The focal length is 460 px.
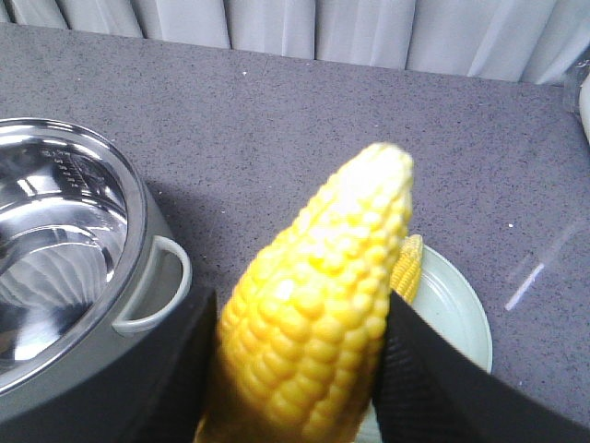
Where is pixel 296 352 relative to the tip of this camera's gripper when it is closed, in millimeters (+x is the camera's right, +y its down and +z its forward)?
(0, -1, -27)

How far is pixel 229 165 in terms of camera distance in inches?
21.34

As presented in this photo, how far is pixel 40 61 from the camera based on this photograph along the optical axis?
2.139 feet

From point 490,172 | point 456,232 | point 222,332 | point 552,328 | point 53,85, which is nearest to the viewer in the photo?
point 222,332

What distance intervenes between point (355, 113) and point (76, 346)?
0.42 meters

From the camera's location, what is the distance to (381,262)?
10.2 cm

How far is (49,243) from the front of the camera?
449 mm

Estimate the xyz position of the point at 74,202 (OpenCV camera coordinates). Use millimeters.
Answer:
(-209, -5, 439)

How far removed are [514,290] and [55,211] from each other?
448mm

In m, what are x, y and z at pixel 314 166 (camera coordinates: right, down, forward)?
(0.025, -0.049, 0.539)

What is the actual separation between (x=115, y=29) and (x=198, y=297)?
67.8 cm

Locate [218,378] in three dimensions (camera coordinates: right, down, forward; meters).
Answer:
(-0.013, 0.030, 0.080)

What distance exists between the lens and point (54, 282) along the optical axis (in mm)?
434

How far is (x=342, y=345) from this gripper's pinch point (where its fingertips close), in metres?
0.03

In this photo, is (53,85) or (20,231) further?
(53,85)

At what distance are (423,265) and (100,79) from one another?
49.1 cm

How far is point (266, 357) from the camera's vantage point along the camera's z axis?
3.76 inches

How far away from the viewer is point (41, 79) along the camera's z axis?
2.065 ft

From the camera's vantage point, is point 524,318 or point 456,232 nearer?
point 524,318

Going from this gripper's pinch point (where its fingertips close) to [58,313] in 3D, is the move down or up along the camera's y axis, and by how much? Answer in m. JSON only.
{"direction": "down", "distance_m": 0.064}

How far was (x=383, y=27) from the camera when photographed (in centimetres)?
59.6

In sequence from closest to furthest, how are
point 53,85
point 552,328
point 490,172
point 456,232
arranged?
point 552,328 → point 456,232 → point 490,172 → point 53,85

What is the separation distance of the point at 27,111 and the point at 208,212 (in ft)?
0.98

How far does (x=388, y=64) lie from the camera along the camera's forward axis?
63.7 centimetres

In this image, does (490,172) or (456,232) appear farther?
(490,172)

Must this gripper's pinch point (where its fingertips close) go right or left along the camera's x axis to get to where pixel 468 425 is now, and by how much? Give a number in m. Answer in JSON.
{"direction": "right", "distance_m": 0.024}

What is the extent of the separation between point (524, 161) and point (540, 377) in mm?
247
